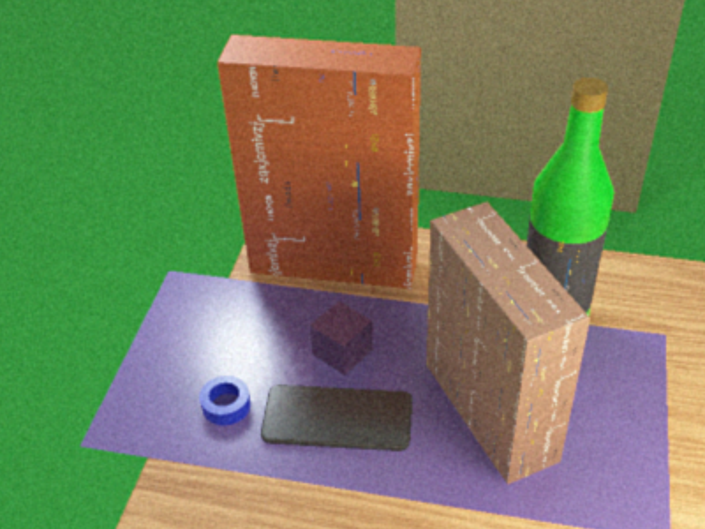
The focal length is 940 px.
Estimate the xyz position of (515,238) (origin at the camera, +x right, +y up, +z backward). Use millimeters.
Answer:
(145, 23, -837)

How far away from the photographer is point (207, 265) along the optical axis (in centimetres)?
240.4

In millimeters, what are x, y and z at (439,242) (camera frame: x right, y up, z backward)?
(79, 20, -856)

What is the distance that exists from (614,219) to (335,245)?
159.1 centimetres

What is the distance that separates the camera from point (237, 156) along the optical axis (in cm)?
99.4

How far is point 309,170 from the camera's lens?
38.95 inches

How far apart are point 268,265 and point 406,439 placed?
28.8 cm

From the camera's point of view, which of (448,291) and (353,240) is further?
(353,240)

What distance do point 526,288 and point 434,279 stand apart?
126 millimetres

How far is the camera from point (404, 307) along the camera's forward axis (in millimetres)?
1061

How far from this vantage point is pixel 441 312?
0.907m

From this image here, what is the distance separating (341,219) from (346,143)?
10.2 cm

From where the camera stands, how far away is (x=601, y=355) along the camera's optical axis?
3.279 feet

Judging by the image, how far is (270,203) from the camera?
103.1 centimetres

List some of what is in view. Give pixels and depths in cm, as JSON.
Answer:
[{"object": "box", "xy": [325, 157], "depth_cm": 97.4}, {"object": "phone", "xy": [337, 418], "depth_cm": 94.0}, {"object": "bottle", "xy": [573, 198], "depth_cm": 87.8}]

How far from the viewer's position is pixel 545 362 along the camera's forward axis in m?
0.779
